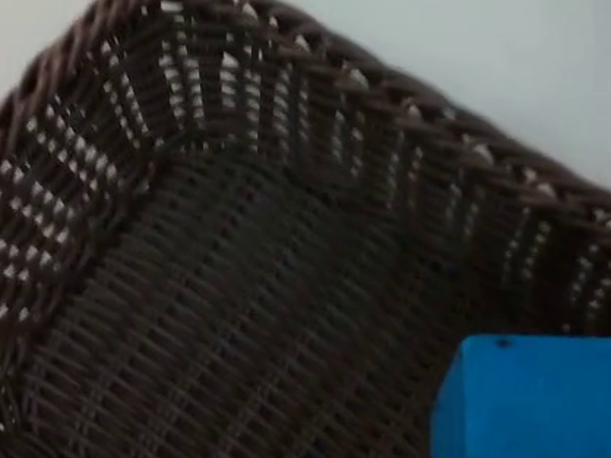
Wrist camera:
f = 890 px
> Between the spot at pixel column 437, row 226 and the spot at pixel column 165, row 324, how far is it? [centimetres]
10.0 centimetres or so.
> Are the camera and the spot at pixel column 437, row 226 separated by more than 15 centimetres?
Yes
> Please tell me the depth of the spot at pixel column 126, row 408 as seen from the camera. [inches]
About 11.8 inches from the camera.
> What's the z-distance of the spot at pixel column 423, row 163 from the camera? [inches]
Looks like 11.2 inches.
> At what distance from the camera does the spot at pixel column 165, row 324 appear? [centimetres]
Roughly 31.1 centimetres.
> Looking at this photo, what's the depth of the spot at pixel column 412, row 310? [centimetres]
The depth is 30.8 centimetres.
